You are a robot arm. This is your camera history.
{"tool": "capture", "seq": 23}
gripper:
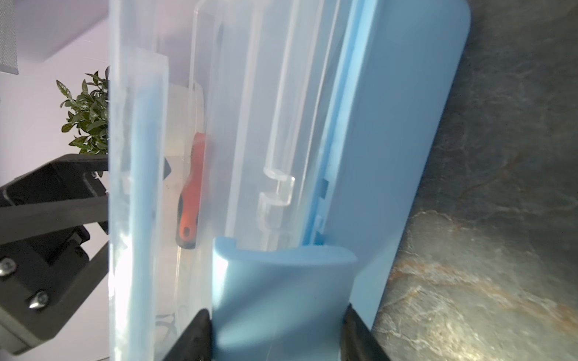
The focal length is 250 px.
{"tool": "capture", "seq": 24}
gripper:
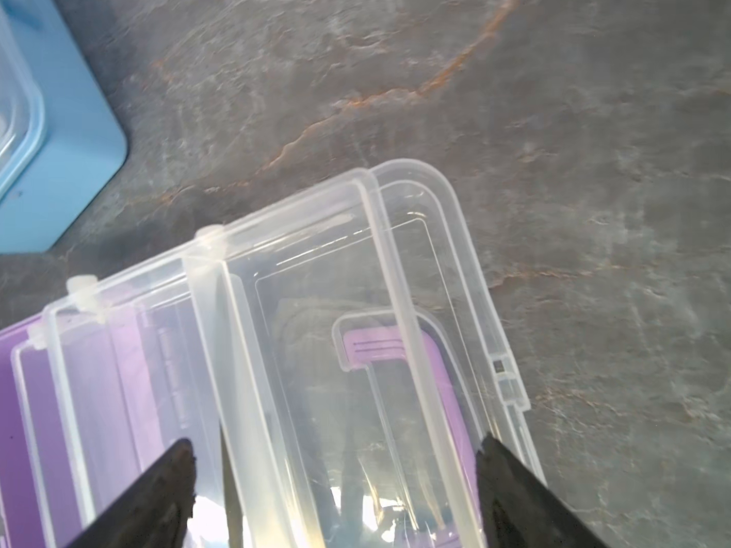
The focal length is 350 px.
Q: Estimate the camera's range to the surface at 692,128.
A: Roughly 18.1 cm.
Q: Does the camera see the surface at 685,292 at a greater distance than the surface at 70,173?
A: No.
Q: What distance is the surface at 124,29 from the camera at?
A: Roughly 25.5 cm.
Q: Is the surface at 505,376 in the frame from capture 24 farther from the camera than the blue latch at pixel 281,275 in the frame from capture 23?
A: Yes.
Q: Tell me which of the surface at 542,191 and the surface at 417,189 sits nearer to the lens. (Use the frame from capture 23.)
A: The surface at 542,191.
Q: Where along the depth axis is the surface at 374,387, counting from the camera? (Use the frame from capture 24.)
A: Roughly 21.7 cm.
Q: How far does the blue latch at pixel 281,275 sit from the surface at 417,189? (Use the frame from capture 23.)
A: Roughly 9.7 cm.
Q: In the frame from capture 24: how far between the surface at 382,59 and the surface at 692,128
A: Roughly 15.8 cm.
